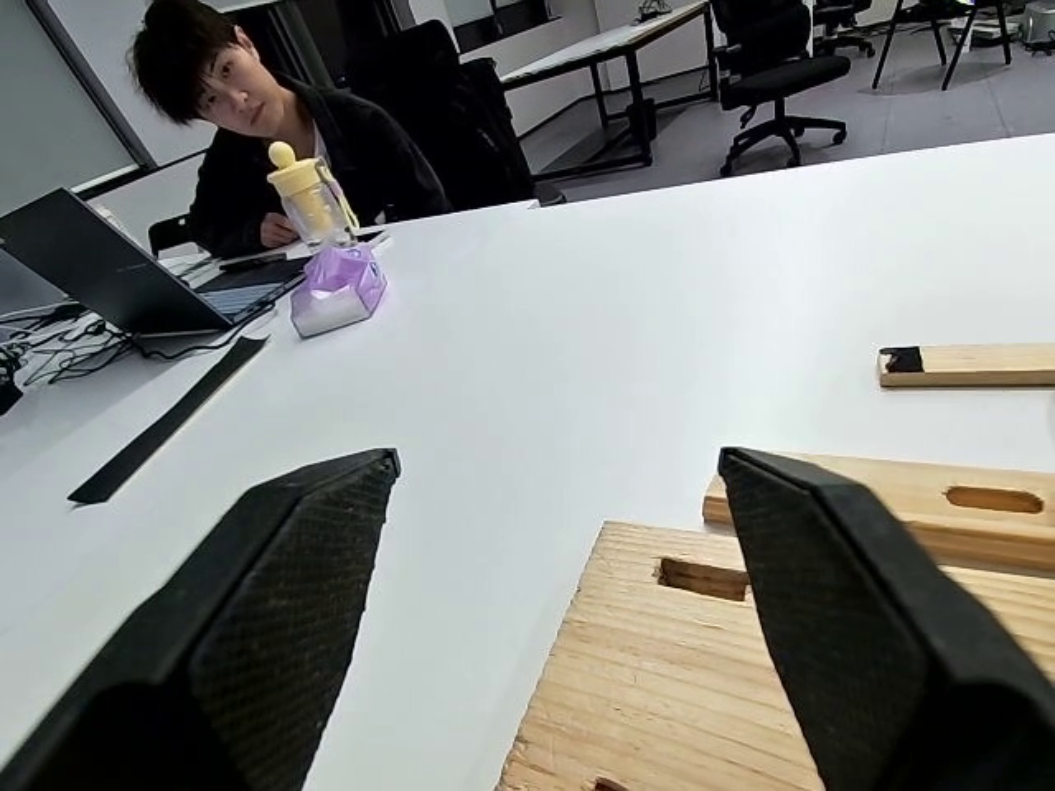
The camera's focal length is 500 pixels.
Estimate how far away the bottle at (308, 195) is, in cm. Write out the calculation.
Real size ≈ 8.7 cm
Endpoints: (283, 209), (336, 181)
Size in the image = √((336 − 283)² + (209 − 181)²) = 60 px
Depth = focal length × real size / size in the image = 500 × 8.7 / 60 = 72.5 cm
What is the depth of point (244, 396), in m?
0.532
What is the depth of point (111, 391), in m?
0.663
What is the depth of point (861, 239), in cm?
41.6
